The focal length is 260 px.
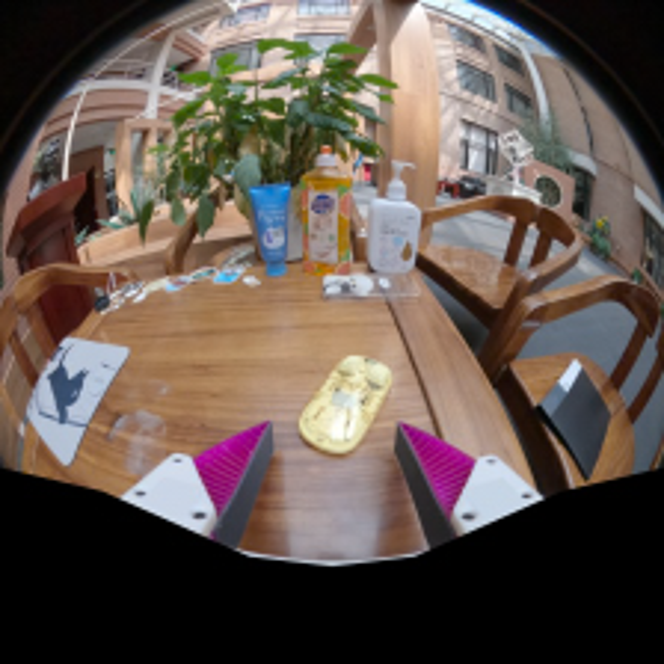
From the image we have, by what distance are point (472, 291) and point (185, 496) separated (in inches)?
34.82

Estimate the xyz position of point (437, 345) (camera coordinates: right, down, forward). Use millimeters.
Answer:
(125, 17, 293)

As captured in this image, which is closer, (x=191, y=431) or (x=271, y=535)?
(x=271, y=535)

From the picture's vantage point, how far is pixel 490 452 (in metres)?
0.178

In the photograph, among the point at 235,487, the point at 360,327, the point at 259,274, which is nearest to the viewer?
the point at 235,487

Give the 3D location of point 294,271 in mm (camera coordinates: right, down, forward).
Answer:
(-67, -108, 455)

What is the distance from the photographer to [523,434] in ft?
1.334

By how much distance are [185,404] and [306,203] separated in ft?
1.076

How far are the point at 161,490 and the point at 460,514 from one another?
110mm

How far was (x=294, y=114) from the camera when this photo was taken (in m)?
0.497

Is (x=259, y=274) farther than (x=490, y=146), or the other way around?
(x=490, y=146)

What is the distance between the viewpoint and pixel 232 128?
1.818 ft

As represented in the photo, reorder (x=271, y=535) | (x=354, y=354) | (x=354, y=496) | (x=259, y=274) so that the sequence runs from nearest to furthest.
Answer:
1. (x=271, y=535)
2. (x=354, y=496)
3. (x=354, y=354)
4. (x=259, y=274)

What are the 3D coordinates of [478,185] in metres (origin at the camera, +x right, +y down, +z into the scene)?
(3.468, -3.458, 4.672)

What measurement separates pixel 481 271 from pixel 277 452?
102.3 centimetres

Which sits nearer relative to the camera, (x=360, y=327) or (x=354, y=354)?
(x=354, y=354)

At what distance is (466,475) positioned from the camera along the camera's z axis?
8.7cm

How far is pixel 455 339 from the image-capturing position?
301 millimetres

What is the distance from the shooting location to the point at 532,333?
1.537 ft

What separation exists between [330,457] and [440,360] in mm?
164

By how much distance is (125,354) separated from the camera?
27.0cm

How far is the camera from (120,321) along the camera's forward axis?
1.100 ft
